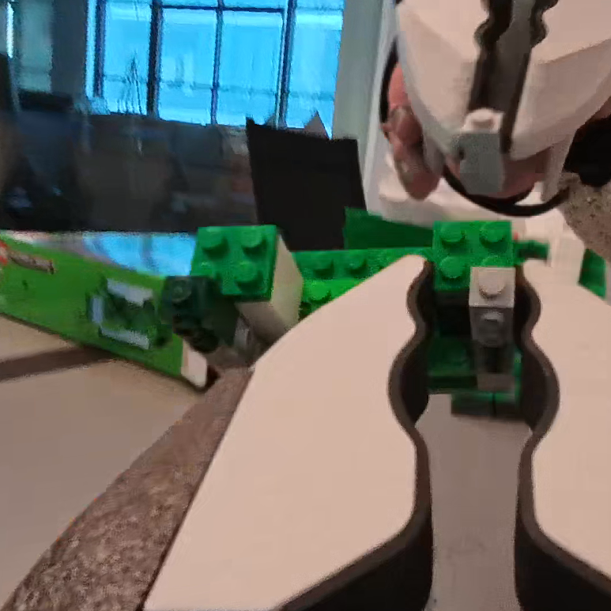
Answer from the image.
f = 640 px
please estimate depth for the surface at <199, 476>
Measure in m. about 0.08 m
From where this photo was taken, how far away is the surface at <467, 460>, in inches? about 17 in
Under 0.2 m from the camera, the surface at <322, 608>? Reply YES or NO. YES
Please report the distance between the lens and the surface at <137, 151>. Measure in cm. about 413 cm
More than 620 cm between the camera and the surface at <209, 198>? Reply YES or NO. NO
